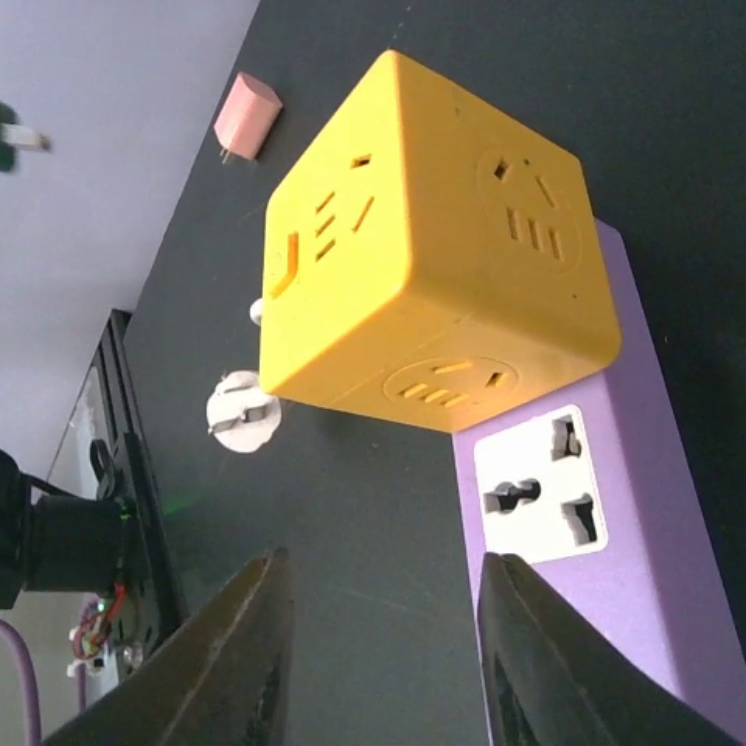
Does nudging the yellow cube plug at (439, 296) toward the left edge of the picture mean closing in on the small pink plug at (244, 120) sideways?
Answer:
yes
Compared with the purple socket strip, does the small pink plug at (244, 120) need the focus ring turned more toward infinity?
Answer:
yes
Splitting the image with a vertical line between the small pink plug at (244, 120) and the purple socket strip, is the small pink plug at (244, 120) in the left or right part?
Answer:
left
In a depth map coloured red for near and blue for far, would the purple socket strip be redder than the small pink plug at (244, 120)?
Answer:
yes
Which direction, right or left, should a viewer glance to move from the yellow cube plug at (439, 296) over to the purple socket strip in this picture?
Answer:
right
